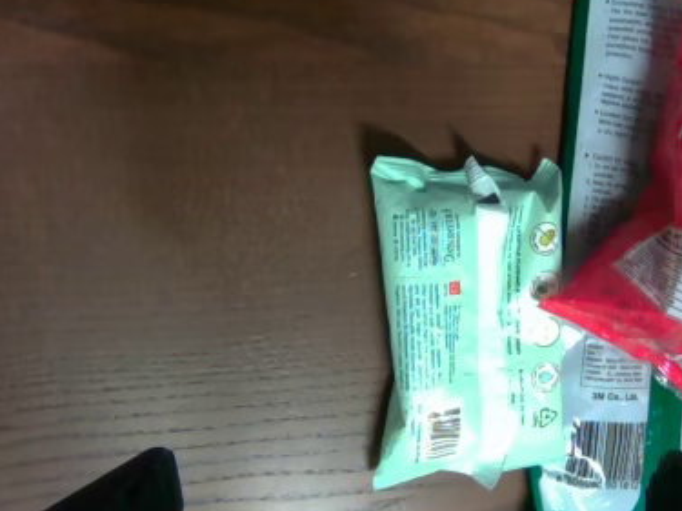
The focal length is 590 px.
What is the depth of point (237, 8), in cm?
21.5
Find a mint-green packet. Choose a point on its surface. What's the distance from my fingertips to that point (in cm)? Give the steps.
Where the fingertips would meet: pixel (404, 482), depth ≈ 9.5 cm
Mint-green packet: pixel (468, 220), depth ≈ 22.1 cm
Forward = object depth - fingertip depth = 22.1 - 9.5 = 12.6 cm
Right of the fingertips ≈ 2.2 cm
Down from the fingertips ≈ -5.3 cm
Distance = √(forward² + right² + down²) = √(12.6² + 2.2² + (-5.3)²) = 13.8 cm
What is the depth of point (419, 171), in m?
0.227
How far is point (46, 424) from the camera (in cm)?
21.2
